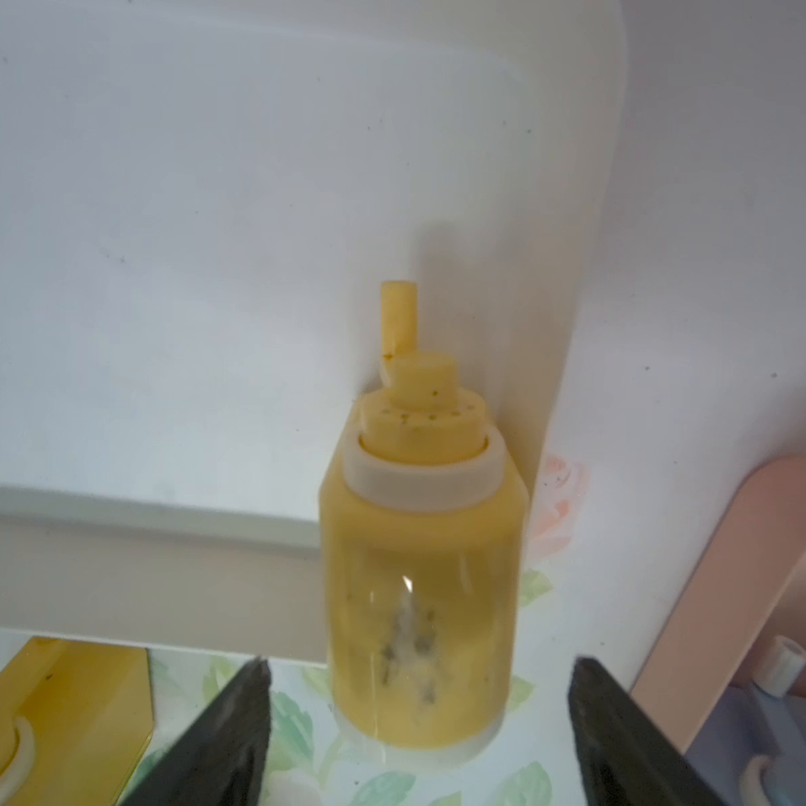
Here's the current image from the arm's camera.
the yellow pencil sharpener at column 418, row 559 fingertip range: 2.9 centimetres
